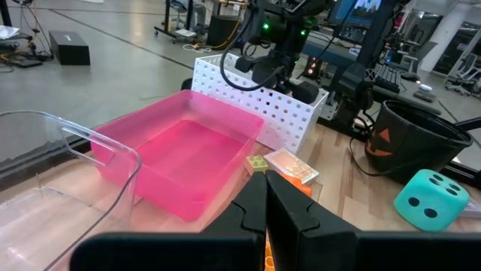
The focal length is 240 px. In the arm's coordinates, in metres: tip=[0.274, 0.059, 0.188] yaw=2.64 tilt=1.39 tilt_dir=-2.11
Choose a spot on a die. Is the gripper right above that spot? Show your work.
Die: pixel (431, 200)
Going straight down, the gripper lands: below the picture
Error right in the picture ≈ 0.344 m
Error up in the picture ≈ 0.208 m
Picture right, in the arm's axes = (cos(yaw), sin(yaw)) = (cos(2.64), sin(2.64)) = (-0.877, 0.481)
Picture up, in the arm's axes = (-sin(yaw), cos(yaw)) = (-0.481, -0.877)
Move = error right × picture right + error up × picture up = 0.344 × (-0.877, 0.481) + 0.208 × (-0.481, -0.877) = (-0.402, -0.017) m
Goal = tip + move = (0.274, 0.059) + (-0.402, -0.017) = (-0.128, 0.042) m
Distance to move = √((-0.402)² + (-0.017)²) = 0.402 m
Lined up (within 0.02 m)? 0.402 ≥ 0.02, so no
